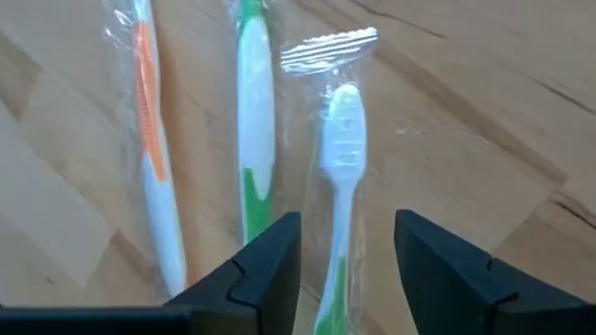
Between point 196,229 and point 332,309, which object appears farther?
point 196,229

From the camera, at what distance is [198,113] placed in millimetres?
150

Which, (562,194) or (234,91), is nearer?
(562,194)

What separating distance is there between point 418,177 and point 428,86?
30 mm

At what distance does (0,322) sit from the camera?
3.6 cm

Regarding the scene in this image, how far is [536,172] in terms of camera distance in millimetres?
111

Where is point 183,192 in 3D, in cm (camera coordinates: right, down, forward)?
(-4.8, 1.0, 16.0)

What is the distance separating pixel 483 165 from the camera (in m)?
0.116

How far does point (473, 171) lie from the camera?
118 mm

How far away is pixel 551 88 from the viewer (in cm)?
10.6

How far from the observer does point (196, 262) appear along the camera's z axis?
0.166 m

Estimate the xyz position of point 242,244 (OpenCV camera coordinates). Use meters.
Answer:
(-0.022, 0.031, 0.155)

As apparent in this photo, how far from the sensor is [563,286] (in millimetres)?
115

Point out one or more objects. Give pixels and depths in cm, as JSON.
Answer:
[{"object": "orange handle", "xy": [150, 125], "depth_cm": 15.3}]

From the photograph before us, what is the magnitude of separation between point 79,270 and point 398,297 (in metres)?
0.156

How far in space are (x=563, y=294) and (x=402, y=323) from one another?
0.279ft

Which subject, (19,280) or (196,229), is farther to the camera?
(19,280)

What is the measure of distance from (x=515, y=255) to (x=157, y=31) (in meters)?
0.153
